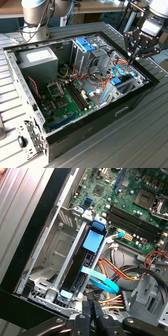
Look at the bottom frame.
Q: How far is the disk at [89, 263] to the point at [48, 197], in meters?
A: 0.103 meters.
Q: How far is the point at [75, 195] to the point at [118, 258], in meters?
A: 0.187 meters.
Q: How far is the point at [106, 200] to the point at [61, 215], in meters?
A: 0.139 meters.
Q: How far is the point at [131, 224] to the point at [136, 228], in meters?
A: 0.015 meters.
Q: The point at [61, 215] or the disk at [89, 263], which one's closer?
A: The disk at [89, 263].
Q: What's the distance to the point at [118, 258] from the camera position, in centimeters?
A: 35.1 centimeters.
